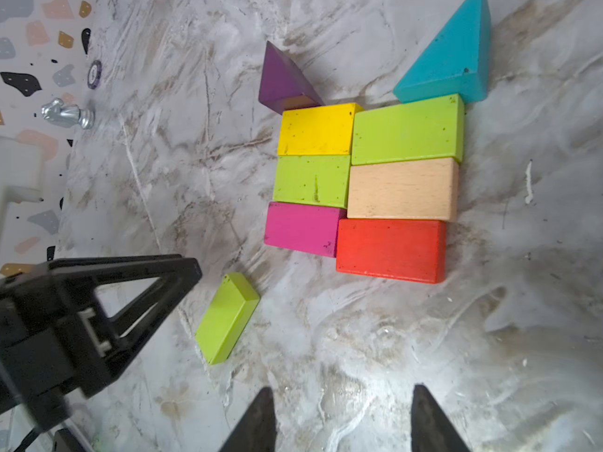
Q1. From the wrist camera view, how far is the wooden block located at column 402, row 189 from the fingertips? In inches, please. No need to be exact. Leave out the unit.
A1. 4

